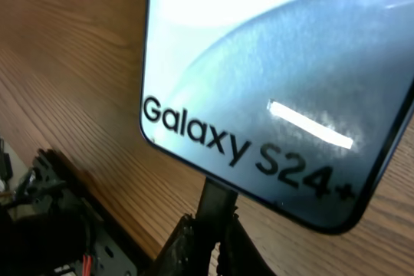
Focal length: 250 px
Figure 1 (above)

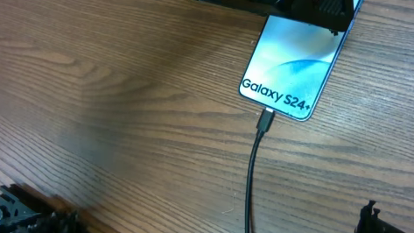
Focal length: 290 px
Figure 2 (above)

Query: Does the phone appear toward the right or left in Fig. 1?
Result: right
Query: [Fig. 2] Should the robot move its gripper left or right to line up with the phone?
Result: right
